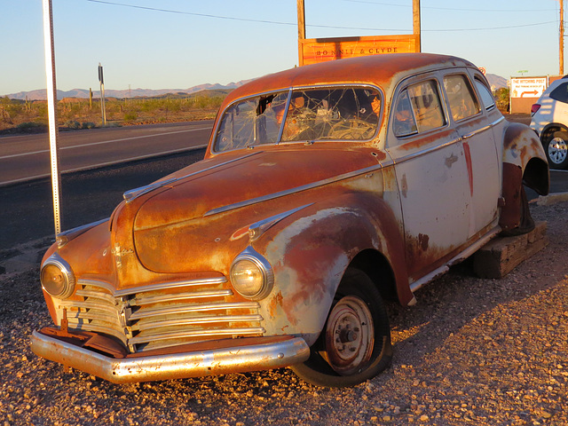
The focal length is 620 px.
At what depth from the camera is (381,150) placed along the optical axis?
13.7ft

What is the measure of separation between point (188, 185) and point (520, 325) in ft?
8.06

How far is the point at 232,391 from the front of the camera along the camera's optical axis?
356 cm

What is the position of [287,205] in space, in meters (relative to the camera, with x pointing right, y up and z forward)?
(0.02, 0.04, 3.66)

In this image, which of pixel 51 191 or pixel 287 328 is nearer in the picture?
pixel 287 328

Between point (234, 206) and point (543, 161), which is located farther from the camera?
point (543, 161)

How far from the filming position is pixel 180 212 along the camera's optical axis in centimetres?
347

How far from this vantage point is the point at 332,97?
14.9 feet

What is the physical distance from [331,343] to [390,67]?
221 centimetres

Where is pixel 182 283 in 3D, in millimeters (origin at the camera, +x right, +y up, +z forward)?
(-525, -365, 3229)

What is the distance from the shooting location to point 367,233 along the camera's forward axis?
354 cm

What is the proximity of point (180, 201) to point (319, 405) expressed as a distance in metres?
1.34

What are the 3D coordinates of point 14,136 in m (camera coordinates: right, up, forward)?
(-9.13, 2.60, 21.17)

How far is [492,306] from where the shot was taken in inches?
186

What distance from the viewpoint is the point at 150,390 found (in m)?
3.65

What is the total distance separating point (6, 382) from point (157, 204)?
5.00ft

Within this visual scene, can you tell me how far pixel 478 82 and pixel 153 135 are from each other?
15.3m

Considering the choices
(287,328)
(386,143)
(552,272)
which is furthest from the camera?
(552,272)

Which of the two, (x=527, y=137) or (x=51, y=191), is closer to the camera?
(x=527, y=137)

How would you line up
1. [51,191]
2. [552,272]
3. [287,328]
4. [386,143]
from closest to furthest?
[287,328], [386,143], [552,272], [51,191]

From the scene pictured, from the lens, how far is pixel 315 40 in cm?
1271

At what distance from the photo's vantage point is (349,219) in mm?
3488

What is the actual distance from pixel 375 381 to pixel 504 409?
2.32ft
